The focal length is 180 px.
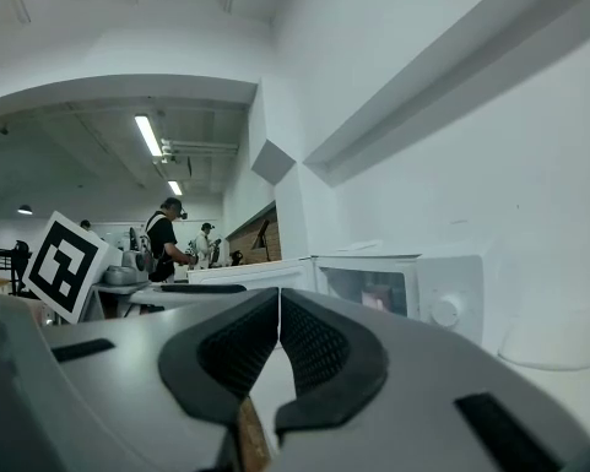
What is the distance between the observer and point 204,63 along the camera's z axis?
0.805 meters

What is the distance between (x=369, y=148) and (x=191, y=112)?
2853mm

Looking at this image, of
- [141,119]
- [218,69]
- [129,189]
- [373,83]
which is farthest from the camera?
[129,189]

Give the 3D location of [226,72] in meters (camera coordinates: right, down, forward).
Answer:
(-0.451, -1.051, 0.871)

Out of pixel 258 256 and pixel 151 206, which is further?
pixel 151 206

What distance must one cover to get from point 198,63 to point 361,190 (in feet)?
4.289

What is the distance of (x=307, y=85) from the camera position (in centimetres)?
76.4

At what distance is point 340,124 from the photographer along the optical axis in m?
0.623

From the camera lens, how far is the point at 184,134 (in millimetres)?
2673

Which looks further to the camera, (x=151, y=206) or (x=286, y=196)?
(x=151, y=206)

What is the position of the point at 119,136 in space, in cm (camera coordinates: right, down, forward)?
(-348.0, -178.4, 241.2)

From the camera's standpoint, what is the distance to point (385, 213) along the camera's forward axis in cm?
70.0

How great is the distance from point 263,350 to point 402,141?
736 millimetres

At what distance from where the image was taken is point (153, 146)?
2.351m

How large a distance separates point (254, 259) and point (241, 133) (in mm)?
2056

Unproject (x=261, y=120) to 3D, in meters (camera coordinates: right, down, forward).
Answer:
(-0.192, -0.666, 0.931)

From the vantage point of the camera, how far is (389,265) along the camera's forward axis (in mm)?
332

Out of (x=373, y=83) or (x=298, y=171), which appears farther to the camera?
(x=298, y=171)

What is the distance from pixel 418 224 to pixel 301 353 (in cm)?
64.6

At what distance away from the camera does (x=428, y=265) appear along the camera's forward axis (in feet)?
0.767

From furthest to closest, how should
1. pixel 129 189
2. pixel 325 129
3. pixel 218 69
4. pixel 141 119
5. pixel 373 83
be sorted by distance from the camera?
pixel 129 189 → pixel 141 119 → pixel 218 69 → pixel 325 129 → pixel 373 83

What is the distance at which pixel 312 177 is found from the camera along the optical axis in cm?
94.6

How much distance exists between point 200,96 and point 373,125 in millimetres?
1172
